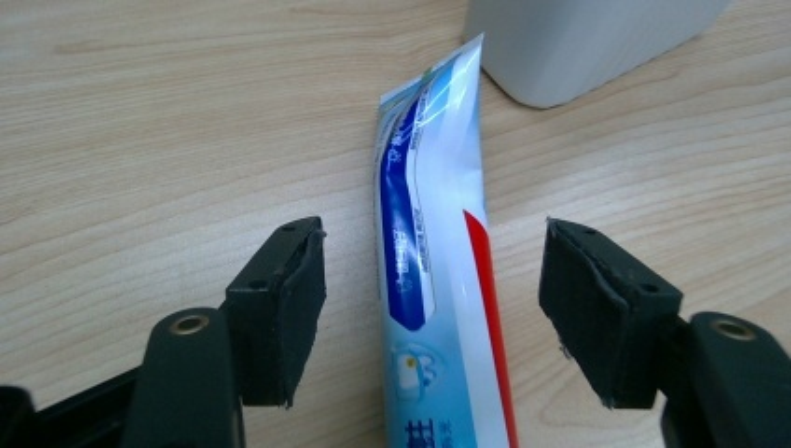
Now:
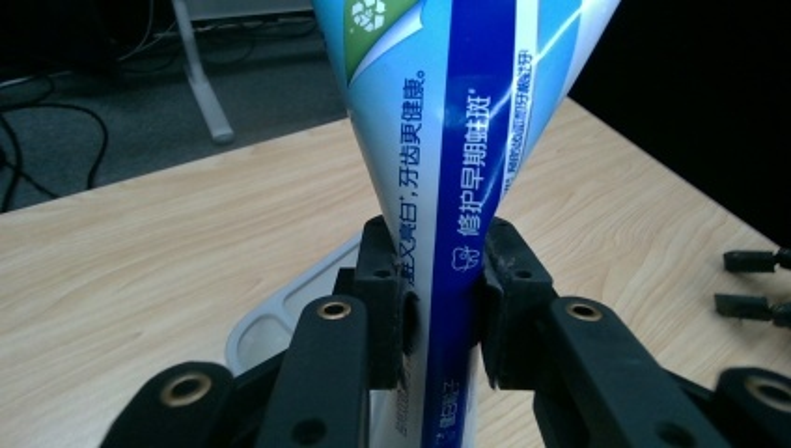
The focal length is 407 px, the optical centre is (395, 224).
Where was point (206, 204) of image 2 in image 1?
out of view
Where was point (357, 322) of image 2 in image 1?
on the gripper
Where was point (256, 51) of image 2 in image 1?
out of view
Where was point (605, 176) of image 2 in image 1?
out of view
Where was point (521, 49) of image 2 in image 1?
moved
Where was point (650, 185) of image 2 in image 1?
out of view
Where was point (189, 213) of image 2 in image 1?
out of view
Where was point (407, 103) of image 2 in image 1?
moved
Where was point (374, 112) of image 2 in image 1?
moved
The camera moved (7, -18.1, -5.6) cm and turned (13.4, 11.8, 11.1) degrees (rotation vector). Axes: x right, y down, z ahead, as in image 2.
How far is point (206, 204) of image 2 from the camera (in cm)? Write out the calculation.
Match in image 1: out of view, so can't triangulate
Depth by eye ≈ 40.3 cm
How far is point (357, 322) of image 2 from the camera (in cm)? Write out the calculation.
Match in image 1: it moves with the camera, so can't triangulate
Depth by eye ≈ 6.8 cm
